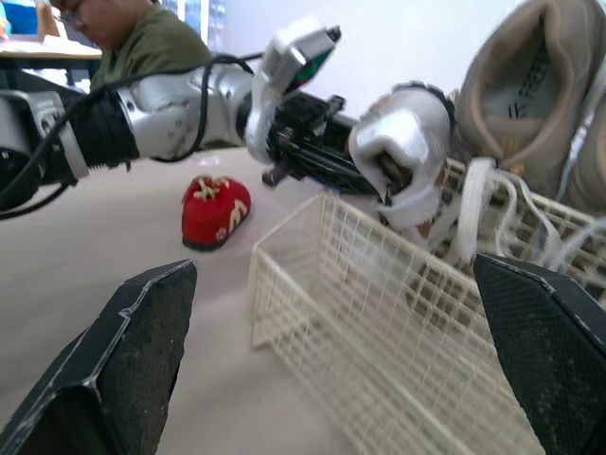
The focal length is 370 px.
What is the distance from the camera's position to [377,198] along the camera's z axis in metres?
0.253

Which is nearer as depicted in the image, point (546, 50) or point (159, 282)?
point (159, 282)

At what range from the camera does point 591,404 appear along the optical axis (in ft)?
0.199

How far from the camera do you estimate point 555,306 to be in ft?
0.224

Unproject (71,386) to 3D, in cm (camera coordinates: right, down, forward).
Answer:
(-3.4, 2.3, 5.5)

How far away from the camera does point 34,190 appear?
0.260m

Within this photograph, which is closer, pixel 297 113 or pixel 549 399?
pixel 549 399

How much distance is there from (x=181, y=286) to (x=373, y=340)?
0.285 metres

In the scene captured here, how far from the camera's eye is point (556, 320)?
0.223 feet

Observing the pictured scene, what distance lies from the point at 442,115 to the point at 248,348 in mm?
235

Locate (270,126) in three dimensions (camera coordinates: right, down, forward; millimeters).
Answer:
(-23, -80, 282)

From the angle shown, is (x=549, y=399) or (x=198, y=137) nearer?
(x=549, y=399)

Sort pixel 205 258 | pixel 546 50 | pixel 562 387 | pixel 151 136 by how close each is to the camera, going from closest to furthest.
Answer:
1. pixel 562 387
2. pixel 546 50
3. pixel 151 136
4. pixel 205 258

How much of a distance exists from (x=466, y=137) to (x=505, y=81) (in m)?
0.041

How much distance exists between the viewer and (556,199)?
0.764 feet

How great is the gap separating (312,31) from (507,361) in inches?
9.01

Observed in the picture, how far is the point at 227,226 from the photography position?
0.441m

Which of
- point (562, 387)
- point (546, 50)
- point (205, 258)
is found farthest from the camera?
point (205, 258)

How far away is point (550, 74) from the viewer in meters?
0.219

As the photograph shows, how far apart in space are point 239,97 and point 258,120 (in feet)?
0.126

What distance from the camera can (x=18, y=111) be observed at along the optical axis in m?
0.257

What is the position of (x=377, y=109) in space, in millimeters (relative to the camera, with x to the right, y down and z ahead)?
(46, -74, 224)

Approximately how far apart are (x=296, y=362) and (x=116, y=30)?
0.917m
